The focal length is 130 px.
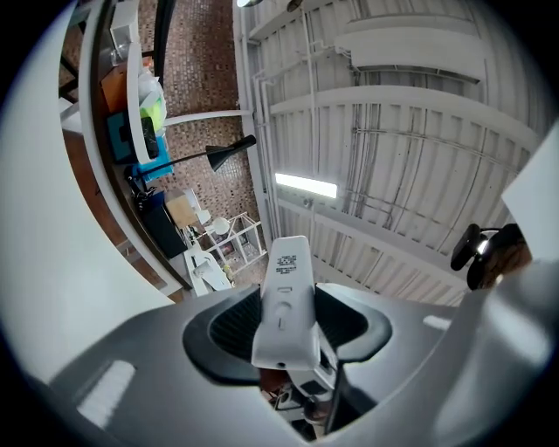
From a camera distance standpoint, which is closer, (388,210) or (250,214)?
(388,210)

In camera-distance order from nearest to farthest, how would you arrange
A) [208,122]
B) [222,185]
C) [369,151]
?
[369,151], [208,122], [222,185]

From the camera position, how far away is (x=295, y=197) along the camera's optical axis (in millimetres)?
2856

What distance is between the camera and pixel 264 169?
2.764 metres

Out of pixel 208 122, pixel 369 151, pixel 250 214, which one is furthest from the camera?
pixel 250 214

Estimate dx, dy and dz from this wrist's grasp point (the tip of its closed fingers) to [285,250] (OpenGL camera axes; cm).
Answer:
(-0.6, 2.4, -1.6)

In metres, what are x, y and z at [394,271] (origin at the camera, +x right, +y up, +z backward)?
(2.047, -0.960, -1.916)

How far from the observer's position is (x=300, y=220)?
323.7 cm

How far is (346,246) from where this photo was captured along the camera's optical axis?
258.0 cm

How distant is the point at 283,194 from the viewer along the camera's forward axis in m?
3.055

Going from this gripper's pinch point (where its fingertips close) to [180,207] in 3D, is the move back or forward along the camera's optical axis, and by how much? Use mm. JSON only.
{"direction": "forward", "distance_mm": 299}

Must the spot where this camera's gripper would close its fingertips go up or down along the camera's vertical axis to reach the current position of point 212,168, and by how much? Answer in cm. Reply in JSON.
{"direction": "up", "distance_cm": 30.7}

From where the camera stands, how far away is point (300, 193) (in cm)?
282.9

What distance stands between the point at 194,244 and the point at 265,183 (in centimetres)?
260.9

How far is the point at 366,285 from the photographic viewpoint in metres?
2.533

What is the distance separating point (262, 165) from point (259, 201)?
876 millimetres

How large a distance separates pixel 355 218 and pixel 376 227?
385 millimetres

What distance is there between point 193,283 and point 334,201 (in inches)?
93.82

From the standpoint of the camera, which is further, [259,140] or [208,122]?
[259,140]

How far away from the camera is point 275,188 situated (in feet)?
9.198

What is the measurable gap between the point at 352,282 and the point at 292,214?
2.229 meters

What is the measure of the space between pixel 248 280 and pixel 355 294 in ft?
15.420

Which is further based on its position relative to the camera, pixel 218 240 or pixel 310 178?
pixel 218 240

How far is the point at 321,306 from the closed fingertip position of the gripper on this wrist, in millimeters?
34

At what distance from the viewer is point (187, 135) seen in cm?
170.5

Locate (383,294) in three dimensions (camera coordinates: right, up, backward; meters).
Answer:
(2.197, -1.633, -2.241)

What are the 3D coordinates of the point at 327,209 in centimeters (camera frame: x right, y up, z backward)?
(83.7, 20.3, -238.4)
